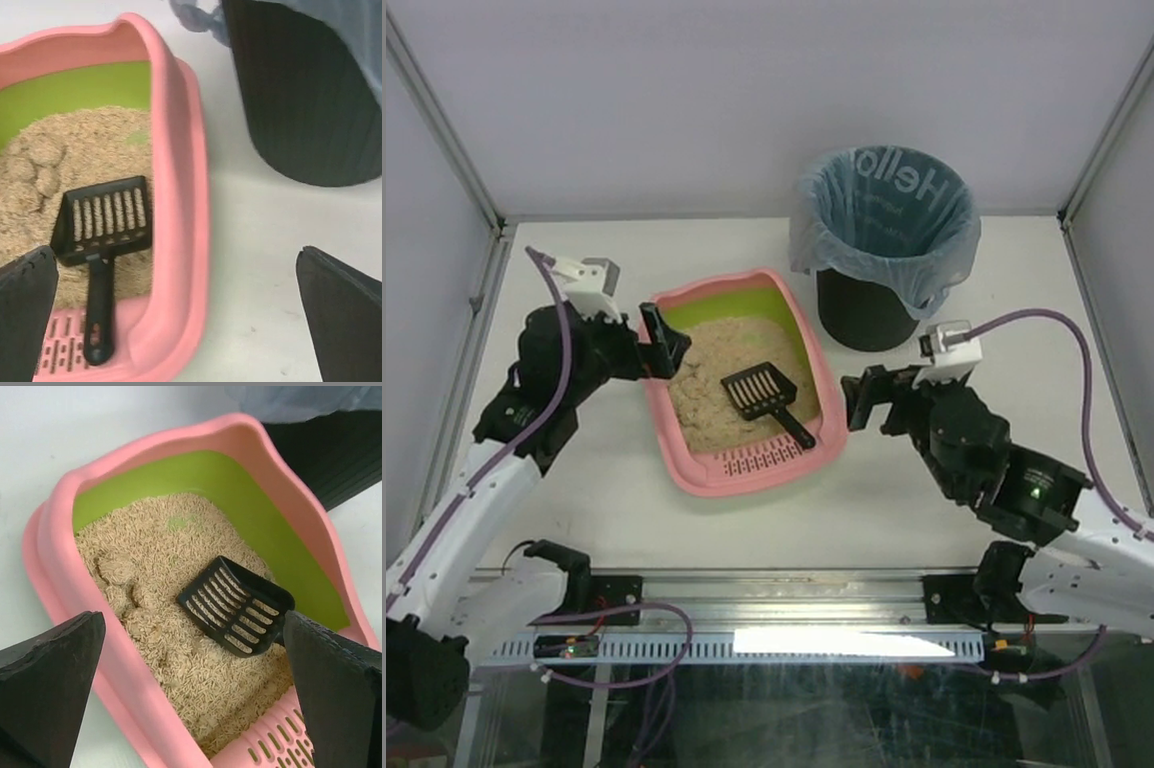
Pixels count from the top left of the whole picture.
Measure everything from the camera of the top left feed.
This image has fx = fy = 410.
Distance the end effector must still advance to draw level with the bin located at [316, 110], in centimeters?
18.3 cm
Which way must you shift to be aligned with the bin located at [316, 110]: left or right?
right
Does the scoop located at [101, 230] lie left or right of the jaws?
left
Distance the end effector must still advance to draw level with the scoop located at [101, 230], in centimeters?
17.2 cm
